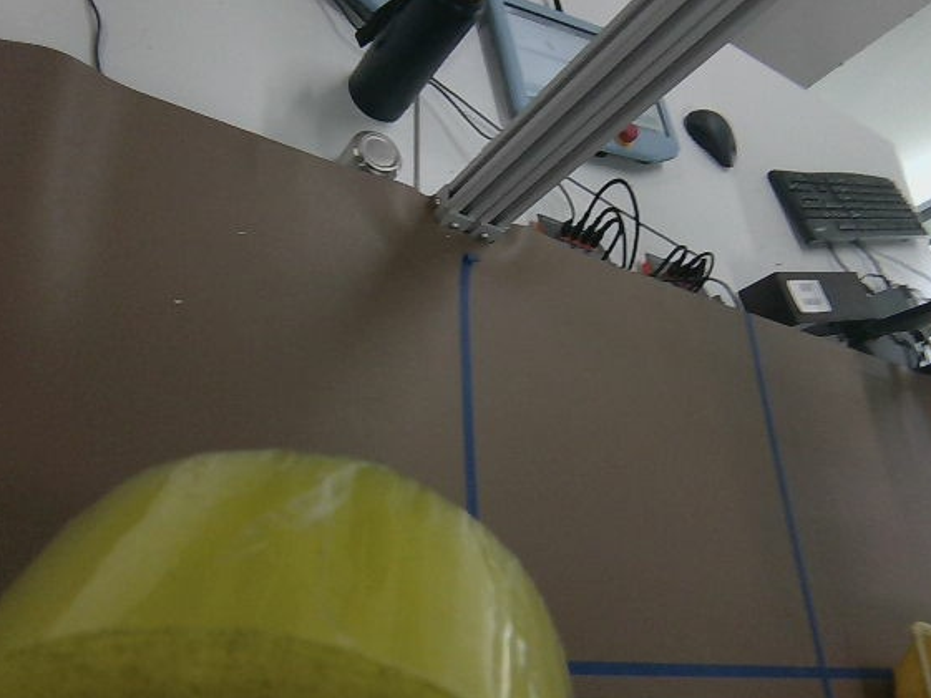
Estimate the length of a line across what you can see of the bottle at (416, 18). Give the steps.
Physical size ≈ 7.4 cm
Opposite edges: (393, 0), (453, 47)
Size in pixels = √((453 − 393)² + (47 − 0)²) = 76 px
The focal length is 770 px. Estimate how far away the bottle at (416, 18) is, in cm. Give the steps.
Depth = focal length × physical size / size in pixels = 770 × 7.4 / 76 = 75.0 cm
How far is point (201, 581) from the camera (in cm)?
9.1
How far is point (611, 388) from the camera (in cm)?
74.2
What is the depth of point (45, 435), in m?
0.460
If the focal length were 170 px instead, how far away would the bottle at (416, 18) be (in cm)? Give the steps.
Depth = focal length × physical size / size in pixels = 170 × 7.4 / 76 = 16.6 cm
